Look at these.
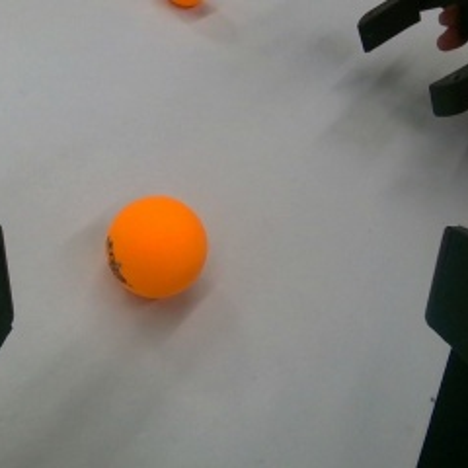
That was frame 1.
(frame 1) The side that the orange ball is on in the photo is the left.
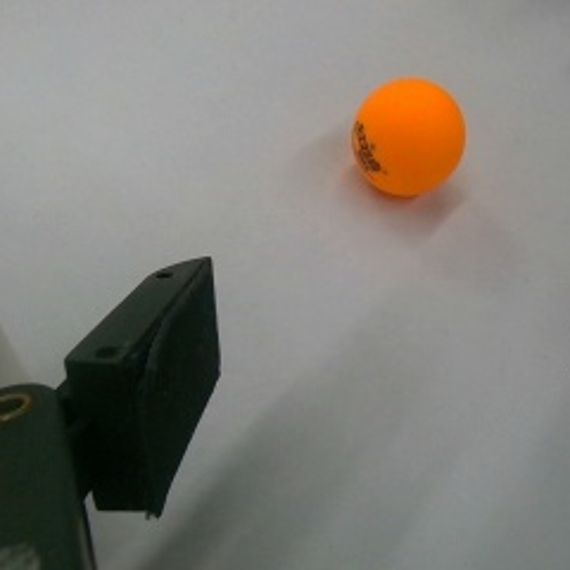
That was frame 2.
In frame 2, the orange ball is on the right.
